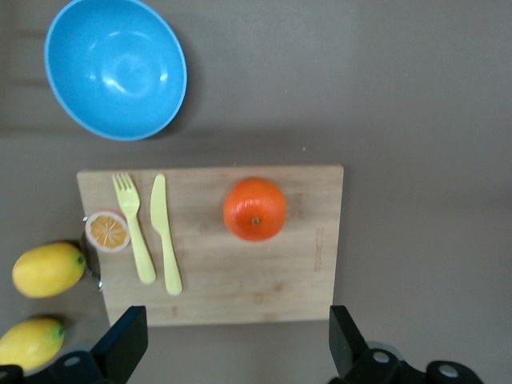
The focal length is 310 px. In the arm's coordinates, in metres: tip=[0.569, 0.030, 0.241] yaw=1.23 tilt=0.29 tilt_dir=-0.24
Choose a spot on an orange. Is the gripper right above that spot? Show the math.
Orange: pixel (254, 204)
Going straight down, the gripper lands at: (243, 184)
Gap right in the picture ≈ 0.012 m
Gap up in the picture ≈ -0.016 m
Picture right, in the arm's axes = (cos(yaw), sin(yaw)) = (cos(1.23), sin(1.23)) = (0.334, 0.942)
Picture up, in the arm's axes = (-sin(yaw), cos(yaw)) = (-0.942, 0.334)
Move = gap right × picture right + gap up × picture up = 0.012 × (0.334, 0.942) + (-0.016) × (-0.942, 0.334) = (0.019, 0.006) m
Target = tip + move = (0.569, 0.030) + (0.019, 0.006) = (0.588, 0.036) m
Length of the move = √(0.019² + 0.006²) = 0.01992 m
Lined up (within 0.02 m)? 0.01992 < 0.02, so yes
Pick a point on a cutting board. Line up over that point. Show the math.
Cutting board: pixel (278, 279)
Going straight down, the gripper lands at: (243, 184)
Gap right in the picture ≈ 0.043 m
Gap up in the picture ≈ -0.154 m
Picture right, in the arm's axes = (cos(yaw), sin(yaw)) = (cos(1.23), sin(1.23)) = (0.334, 0.942)
Picture up, in the arm's axes = (-sin(yaw), cos(yaw)) = (-0.942, 0.334)
Move = gap right × picture right + gap up × picture up = 0.043 × (0.334, 0.942) + (-0.154) × (-0.942, 0.334) = (0.159, -0.011) m
Target = tip + move = (0.569, 0.030) + (0.159, -0.011) = (0.728, 0.019) m
Length of the move = √(0.159² + (-0.011)²) = 0.159 m
Lined up before moving (within 0.02 m)? 0.159 ≥ 0.02, so no
